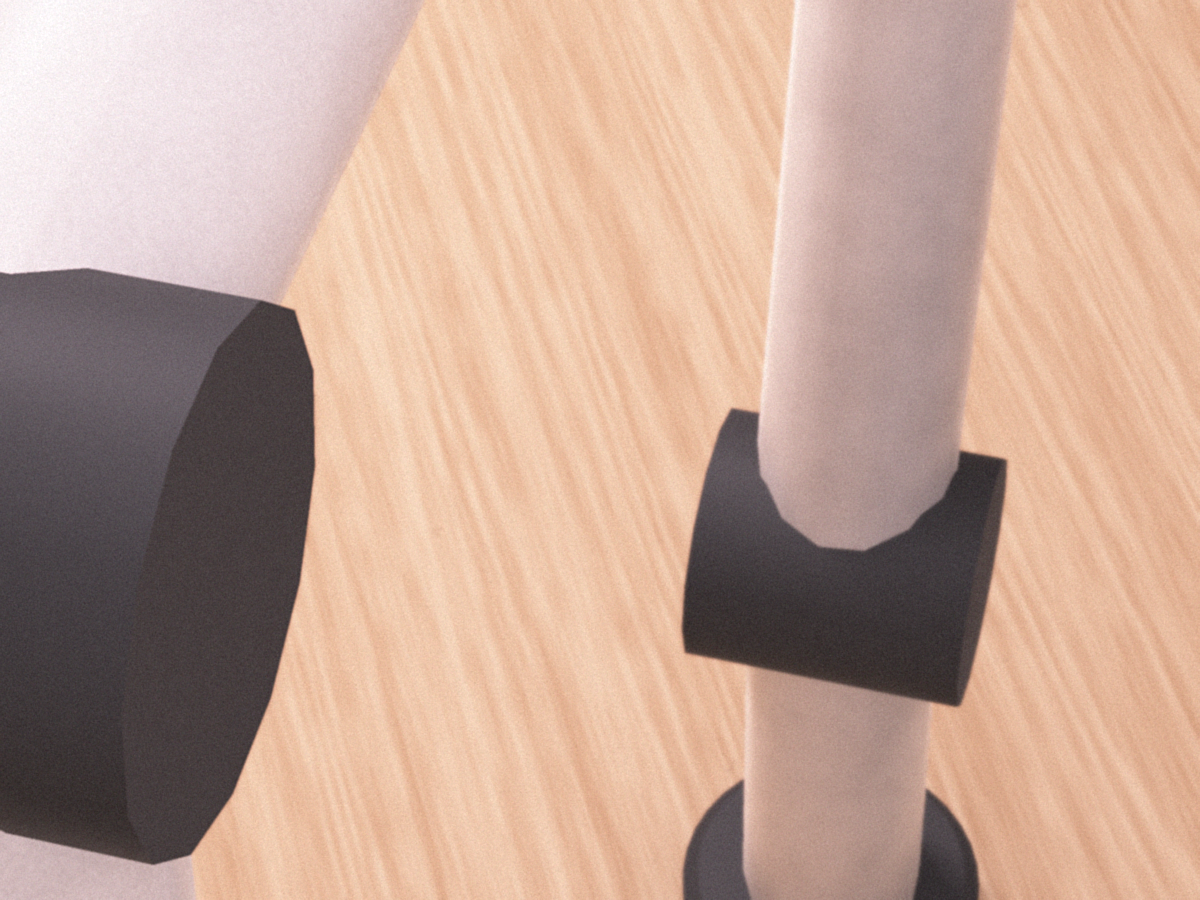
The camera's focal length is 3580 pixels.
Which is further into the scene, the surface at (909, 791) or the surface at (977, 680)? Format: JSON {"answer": "surface at (977, 680)"}
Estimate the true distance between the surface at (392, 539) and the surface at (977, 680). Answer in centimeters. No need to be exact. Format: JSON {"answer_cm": 17}
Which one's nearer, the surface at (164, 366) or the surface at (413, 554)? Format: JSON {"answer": "surface at (164, 366)"}
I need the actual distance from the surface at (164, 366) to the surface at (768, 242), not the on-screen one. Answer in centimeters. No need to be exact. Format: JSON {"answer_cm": 77}
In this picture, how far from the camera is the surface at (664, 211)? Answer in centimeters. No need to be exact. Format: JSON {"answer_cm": 112}
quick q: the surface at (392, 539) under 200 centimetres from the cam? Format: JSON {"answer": true}
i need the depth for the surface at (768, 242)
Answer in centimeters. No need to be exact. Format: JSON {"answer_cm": 111}
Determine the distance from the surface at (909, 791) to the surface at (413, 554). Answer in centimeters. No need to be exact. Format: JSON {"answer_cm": 22}
